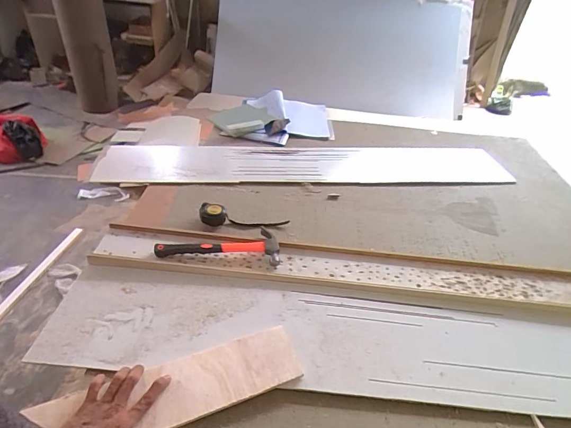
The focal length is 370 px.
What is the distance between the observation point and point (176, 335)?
656 millimetres

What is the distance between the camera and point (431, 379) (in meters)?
0.62

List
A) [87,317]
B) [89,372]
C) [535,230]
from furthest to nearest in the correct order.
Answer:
[535,230] > [87,317] > [89,372]

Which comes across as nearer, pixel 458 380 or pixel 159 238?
pixel 458 380

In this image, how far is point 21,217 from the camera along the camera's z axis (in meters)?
1.98

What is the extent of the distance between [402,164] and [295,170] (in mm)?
332

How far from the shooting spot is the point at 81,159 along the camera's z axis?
94.99 inches

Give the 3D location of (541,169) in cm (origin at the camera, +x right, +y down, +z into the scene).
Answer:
(81.4, -14.2, 117.1)

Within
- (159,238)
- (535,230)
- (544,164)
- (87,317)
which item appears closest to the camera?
(87,317)

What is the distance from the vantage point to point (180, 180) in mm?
1038

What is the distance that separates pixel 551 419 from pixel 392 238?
0.45 meters

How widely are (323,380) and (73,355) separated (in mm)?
414

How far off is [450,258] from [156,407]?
25.76 inches

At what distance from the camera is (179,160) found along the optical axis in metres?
1.11

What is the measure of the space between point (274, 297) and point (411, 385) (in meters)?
0.29

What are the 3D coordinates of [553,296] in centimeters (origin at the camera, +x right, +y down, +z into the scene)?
(55.1, 17.0, 75.9)

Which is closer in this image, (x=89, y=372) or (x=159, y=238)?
(x=89, y=372)

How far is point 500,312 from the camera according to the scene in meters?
0.73

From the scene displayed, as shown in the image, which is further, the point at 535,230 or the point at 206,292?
the point at 535,230

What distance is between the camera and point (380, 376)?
61.7 centimetres

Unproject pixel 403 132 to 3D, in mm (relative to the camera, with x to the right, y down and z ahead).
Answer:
(422, -290, 1313)

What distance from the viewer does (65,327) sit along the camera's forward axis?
2.126ft

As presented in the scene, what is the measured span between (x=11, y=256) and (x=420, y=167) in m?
1.90
